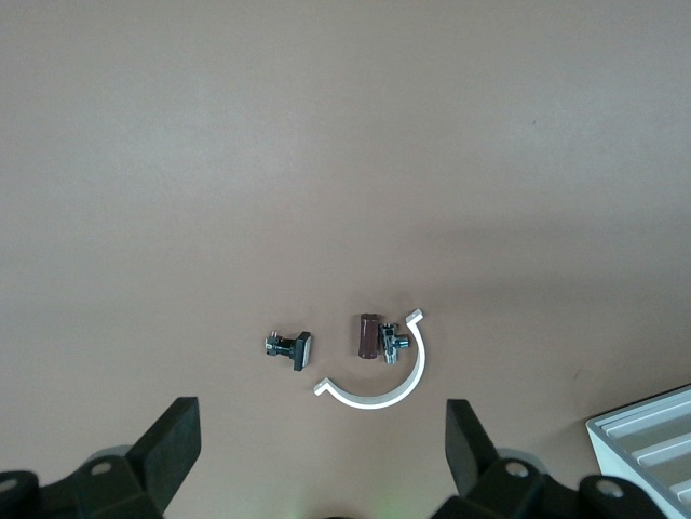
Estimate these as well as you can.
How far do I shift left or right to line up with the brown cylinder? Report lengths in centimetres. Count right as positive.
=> +3.8
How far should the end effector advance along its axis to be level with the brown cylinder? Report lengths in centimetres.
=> 43.1
